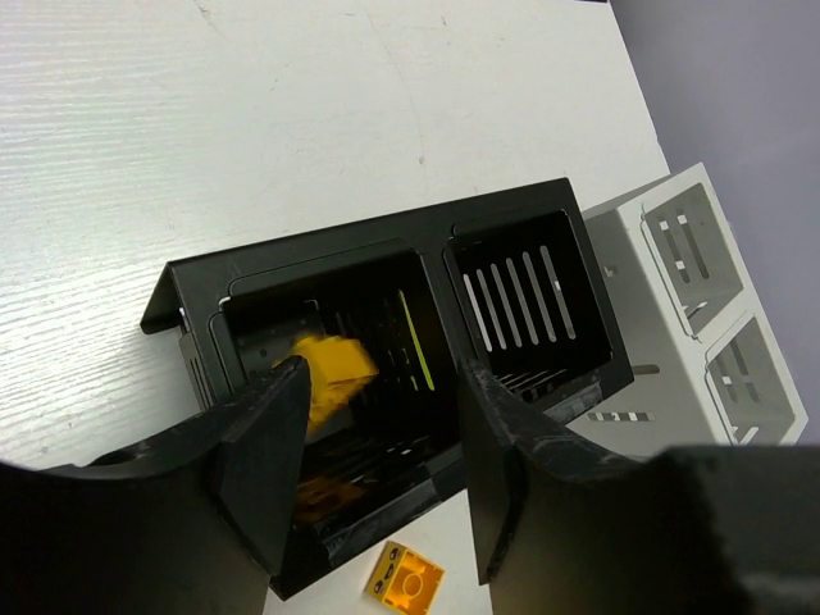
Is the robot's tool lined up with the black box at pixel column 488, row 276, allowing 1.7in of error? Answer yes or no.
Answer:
No.
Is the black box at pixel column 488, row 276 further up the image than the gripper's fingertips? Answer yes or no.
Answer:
Yes.
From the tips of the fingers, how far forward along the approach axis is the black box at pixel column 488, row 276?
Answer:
12.1cm.
